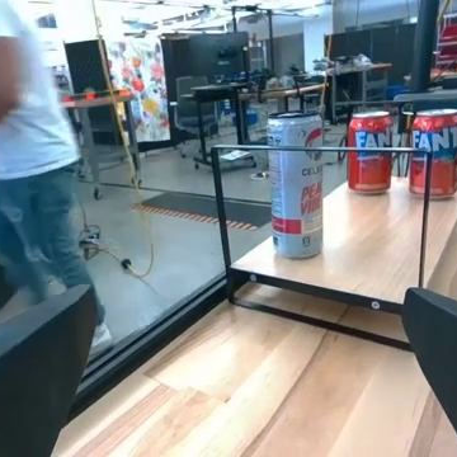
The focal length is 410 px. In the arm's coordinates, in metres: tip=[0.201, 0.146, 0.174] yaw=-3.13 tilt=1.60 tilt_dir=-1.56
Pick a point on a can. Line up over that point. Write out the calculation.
Can: pixel (293, 127)
Where the gripper would land: below the image
Error right in the image ≈ 0.071 m
Error up in the image ≈ 0.325 m
Image right, in the arm's axes = (cos(yaw), sin(yaw)) = (cos(-3.13), sin(-3.13)) = (-1.000, -0.012)
Image up, in the arm's axes = (-sin(yaw), cos(yaw)) = (0.012, -1.000)
Move = error right × image right + error up × image up = 0.071 × (-1.000, -0.012) + 0.325 × (0.012, -1.000) = (-0.067, -0.326) m
Target = tip + move = (0.201, 0.146) + (-0.067, -0.326) = (0.134, -0.180) m
Length of the move = √((-0.067)² + (-0.326)²) = 0.333 m
Lined up to begin with (within 0.02 m)? 0.333 ≥ 0.02, so no
